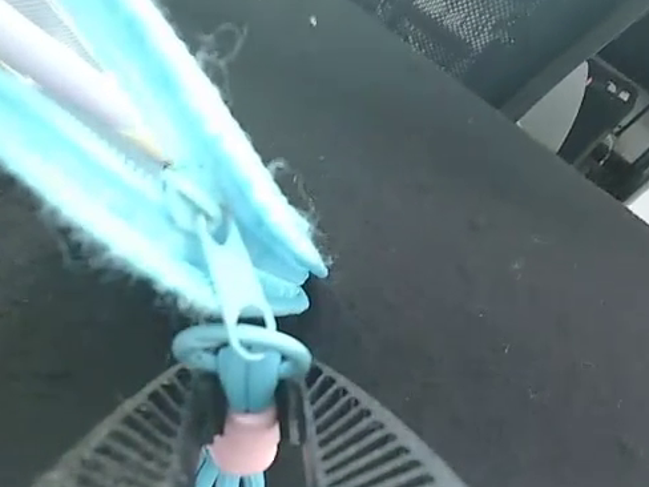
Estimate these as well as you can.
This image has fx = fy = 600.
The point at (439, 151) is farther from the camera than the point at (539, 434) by eleven centimetres.
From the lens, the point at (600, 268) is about thirty-seven centimetres away.
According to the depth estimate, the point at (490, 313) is thirty-one centimetres from the camera.
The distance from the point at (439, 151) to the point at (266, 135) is twelve centimetres.
